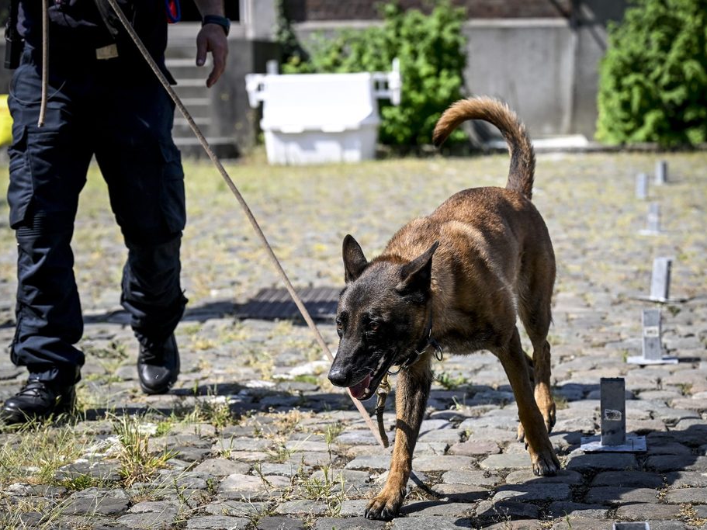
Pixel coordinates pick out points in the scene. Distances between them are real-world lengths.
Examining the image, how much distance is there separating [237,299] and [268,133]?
8.92 meters

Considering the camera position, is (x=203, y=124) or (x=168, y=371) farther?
(x=203, y=124)

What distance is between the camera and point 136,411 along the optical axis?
496 centimetres

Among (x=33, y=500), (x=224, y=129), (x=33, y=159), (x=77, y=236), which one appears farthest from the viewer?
(x=224, y=129)

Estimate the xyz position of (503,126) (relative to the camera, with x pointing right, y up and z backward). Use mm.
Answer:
(761, 706, -5150)

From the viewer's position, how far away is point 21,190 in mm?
4650

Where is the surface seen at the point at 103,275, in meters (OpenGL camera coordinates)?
(-2.14, -0.09, -8.68)

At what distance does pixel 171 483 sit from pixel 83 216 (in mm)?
8382

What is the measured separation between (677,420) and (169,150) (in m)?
2.69

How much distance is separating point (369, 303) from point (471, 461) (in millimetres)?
1076

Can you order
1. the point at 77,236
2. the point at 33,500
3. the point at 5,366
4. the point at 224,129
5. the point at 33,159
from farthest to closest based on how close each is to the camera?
the point at 224,129, the point at 77,236, the point at 5,366, the point at 33,159, the point at 33,500

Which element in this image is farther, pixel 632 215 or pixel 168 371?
pixel 632 215

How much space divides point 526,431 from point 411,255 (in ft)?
2.75

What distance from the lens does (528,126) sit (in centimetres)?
1902

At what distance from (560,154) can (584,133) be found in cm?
259

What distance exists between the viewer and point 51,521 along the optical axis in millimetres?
3537

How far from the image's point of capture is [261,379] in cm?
557

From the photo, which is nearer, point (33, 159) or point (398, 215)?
point (33, 159)

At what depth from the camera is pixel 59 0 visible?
459cm

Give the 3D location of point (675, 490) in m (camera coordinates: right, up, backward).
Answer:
(1.20, -0.84, -3.78)

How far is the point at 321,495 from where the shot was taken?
3.83 meters

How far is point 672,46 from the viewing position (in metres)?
16.4

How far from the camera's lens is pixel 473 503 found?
376 centimetres
